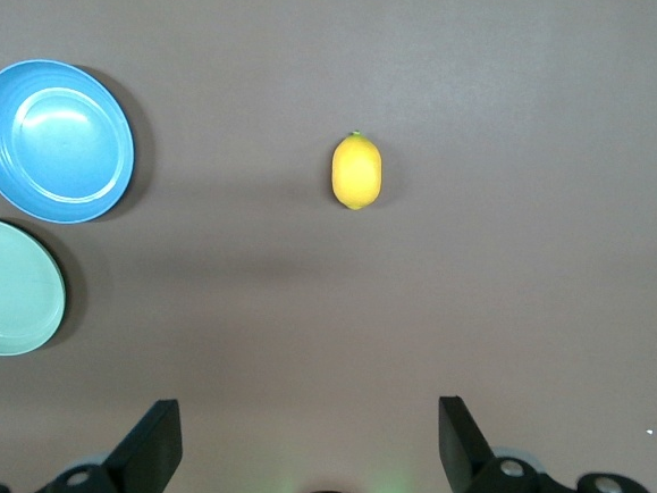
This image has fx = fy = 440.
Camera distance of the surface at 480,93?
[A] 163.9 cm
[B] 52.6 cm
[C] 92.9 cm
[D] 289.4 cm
B

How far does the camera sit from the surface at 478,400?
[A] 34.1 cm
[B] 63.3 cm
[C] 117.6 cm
B

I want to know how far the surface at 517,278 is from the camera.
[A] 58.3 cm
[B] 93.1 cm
A

